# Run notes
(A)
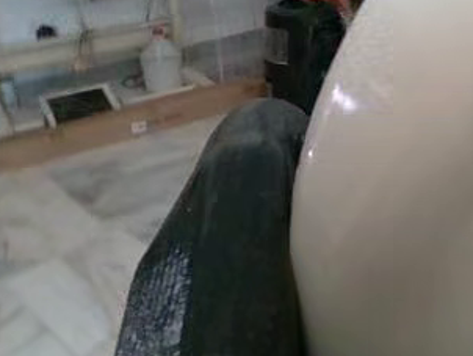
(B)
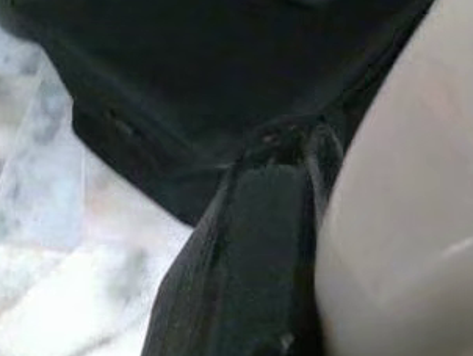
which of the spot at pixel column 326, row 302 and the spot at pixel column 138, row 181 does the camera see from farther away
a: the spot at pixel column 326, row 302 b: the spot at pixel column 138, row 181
b
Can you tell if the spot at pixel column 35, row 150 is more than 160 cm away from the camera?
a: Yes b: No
b
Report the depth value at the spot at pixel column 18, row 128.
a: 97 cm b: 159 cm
a
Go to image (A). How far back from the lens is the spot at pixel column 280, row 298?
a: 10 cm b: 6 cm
b
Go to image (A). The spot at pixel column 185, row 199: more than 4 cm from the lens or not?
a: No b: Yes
b
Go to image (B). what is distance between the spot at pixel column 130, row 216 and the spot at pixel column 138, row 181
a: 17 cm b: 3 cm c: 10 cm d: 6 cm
d
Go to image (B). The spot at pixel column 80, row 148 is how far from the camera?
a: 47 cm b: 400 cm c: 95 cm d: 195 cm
c
